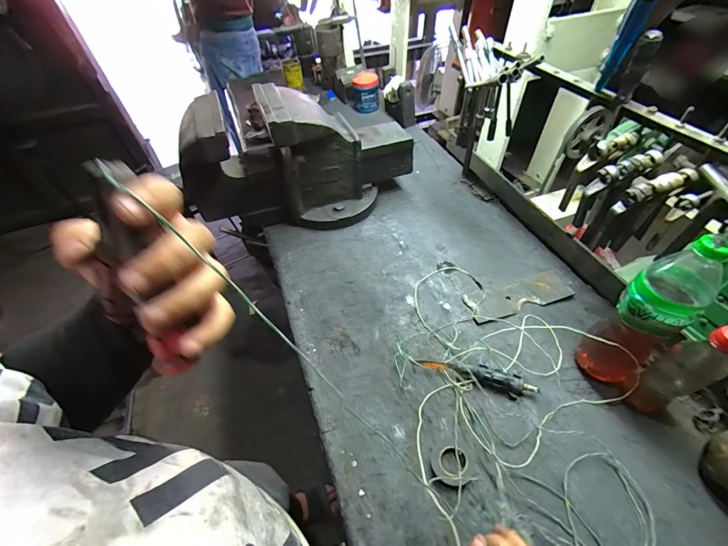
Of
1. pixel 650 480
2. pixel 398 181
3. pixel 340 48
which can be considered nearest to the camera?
pixel 650 480

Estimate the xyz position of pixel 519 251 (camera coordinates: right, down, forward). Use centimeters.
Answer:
(35.2, -4.9, 74.1)

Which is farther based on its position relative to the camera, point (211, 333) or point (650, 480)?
point (650, 480)

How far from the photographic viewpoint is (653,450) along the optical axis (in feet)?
1.527

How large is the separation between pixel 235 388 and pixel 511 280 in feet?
4.012

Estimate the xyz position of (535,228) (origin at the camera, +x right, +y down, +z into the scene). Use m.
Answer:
(0.394, -0.103, 0.755)

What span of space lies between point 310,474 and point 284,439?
161 mm

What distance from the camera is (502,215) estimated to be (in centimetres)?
82.3

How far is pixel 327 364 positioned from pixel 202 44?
225.7 cm

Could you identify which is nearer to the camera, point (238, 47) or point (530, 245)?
point (530, 245)

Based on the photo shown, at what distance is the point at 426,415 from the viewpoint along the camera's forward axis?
1.693 feet

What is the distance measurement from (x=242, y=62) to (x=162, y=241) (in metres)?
2.302

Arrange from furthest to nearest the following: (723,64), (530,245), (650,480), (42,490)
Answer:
(723,64) > (530,245) > (650,480) > (42,490)

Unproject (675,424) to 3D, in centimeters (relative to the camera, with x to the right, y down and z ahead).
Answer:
(46.1, 22.4, 48.6)

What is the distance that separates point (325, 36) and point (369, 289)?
3.093 ft

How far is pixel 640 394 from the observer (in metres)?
0.486

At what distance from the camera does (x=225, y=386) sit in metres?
1.429

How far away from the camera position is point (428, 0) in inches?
49.57

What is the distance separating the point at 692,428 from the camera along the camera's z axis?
0.485 metres

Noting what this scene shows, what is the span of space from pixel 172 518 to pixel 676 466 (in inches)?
24.28

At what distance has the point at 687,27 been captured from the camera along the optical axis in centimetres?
179.7

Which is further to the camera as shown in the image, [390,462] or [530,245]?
[530,245]

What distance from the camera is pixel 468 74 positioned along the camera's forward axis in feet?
2.077
